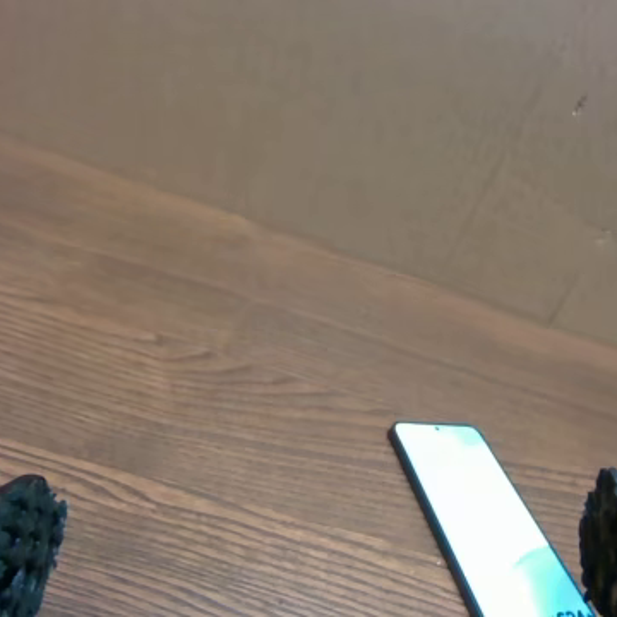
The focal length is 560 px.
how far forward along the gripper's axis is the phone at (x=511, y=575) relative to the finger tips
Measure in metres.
Along the tool axis, the phone at (x=511, y=575) sits beyond the tool tip by 0.144 m.

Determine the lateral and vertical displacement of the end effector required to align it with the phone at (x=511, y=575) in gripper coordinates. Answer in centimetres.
In the gripper's own frame, pointing the fingers straight at the phone at (x=511, y=575) calls for a shift of 10.4 cm to the right and 19.9 cm down.

